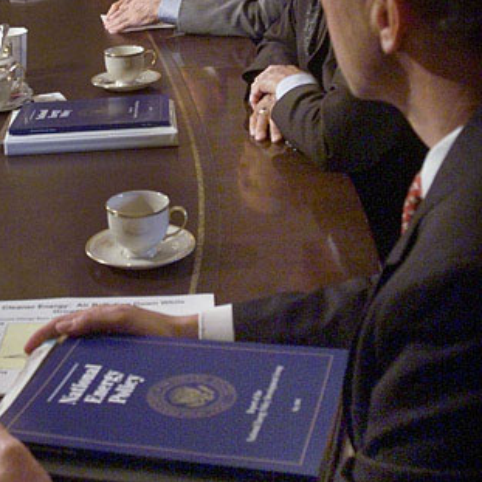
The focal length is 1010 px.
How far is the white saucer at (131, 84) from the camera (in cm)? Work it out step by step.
Edge pixels: (91, 84), (161, 78)
Real size ~ 15.3 cm
Size in the image = sqrt((161 - 91)**2 + (84 - 78)**2) = 70 px
Depth = focal length * real size / size in the image = 1010 * 15.3 / 70 = 220.8 cm
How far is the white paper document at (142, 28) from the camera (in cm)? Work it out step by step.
Edge pixels: (100, 19), (173, 29)
Real size ~ 20.3 cm
Size in the image = sqrt((173 - 100)**2 + (29 - 19)**2) = 74 px
Depth = focal length * real size / size in the image = 1010 * 20.3 / 74 = 277.1 cm
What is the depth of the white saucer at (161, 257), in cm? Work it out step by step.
Edge pixels: (85, 252), (195, 244)
Real size ~ 15.6 cm
Size in the image = sqrt((195 - 85)**2 + (252 - 244)**2) = 110 px
Depth = focal length * real size / size in the image = 1010 * 15.6 / 110 = 143.2 cm
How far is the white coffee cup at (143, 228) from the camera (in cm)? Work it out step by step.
Edge pixels: (141, 190), (141, 257)
Real size ~ 9.3 cm
Size in the image = 257 - 190 = 67 px
Depth = focal length * real size / size in the image = 1010 * 9.3 / 67 = 140.2 cm
